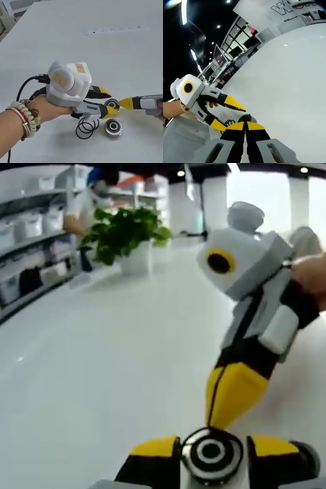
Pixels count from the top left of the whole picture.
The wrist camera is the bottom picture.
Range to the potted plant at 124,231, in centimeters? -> Approximately 67 cm.
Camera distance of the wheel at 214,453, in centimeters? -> It's 11 cm away.
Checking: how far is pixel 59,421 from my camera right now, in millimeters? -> Its depth is about 189 mm.
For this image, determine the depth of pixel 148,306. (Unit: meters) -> That's 0.43 m.
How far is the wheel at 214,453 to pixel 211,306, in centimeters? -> approx 29 cm
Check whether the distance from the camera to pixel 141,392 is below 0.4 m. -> yep
